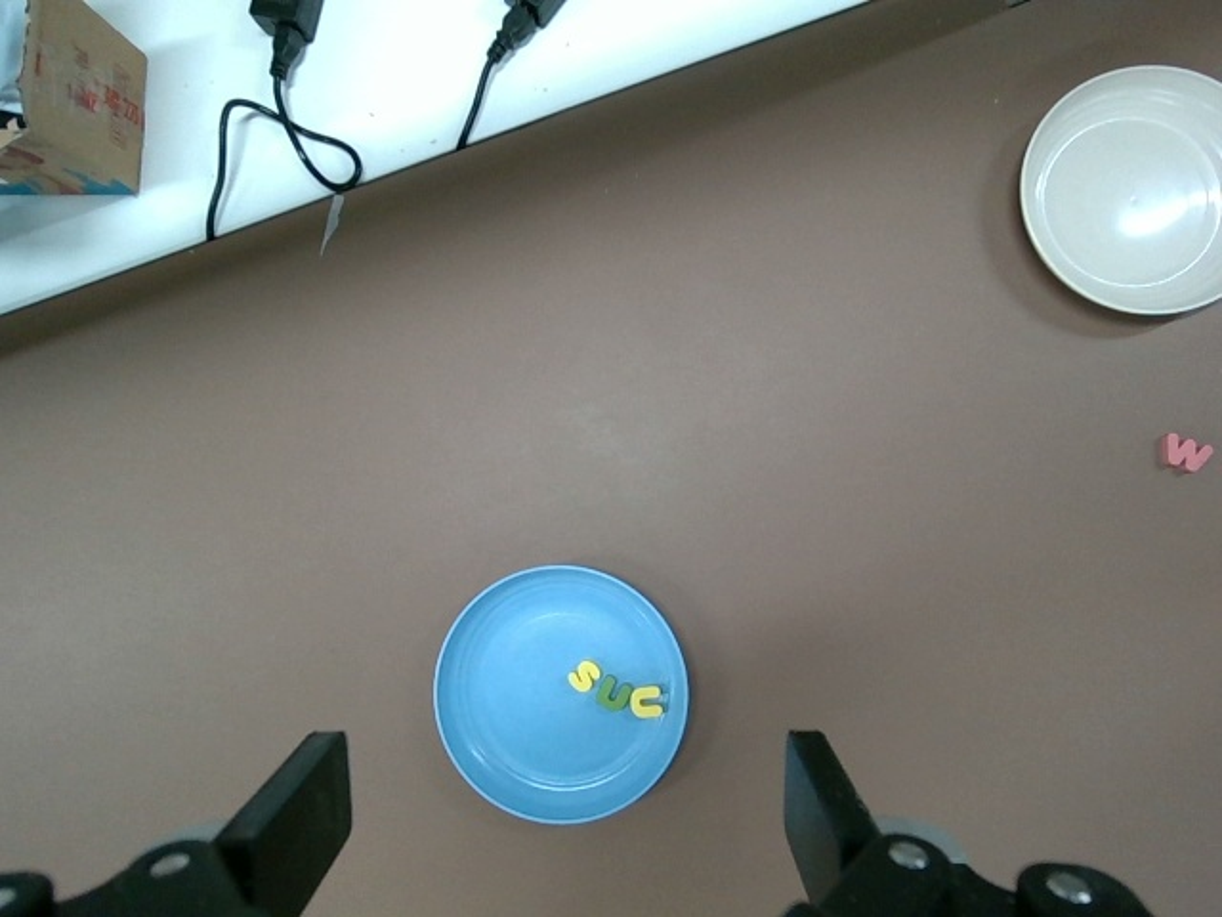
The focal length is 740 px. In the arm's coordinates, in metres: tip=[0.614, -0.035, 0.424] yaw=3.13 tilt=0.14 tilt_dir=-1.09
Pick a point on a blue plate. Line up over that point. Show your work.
Blue plate: at (562, 740)
Going straight down, the gripper lands at: (642, 563)
Gap right in the picture ≈ -0.065 m
Gap up in the picture ≈ -0.138 m
Picture right, in the arm's axes = (cos(yaw), sin(yaw)) = (cos(3.13), sin(3.13)) = (-1.000, 0.012)
Picture up, in the arm's axes = (-sin(yaw), cos(yaw)) = (-0.012, -1.000)
Move = gap right · picture right + gap up · picture up = -0.065 · (-1.000, 0.012) + (-0.138) · (-0.012, -1.000) = (0.067, 0.137) m
New position = tip + move = (0.614, -0.035) + (0.067, 0.137) = (0.681, 0.102) m
Distance to move = √(0.067² + 0.137²) = 0.153 m
Lined up already (within 0.02 m)? 0.153 ≥ 0.02, so no
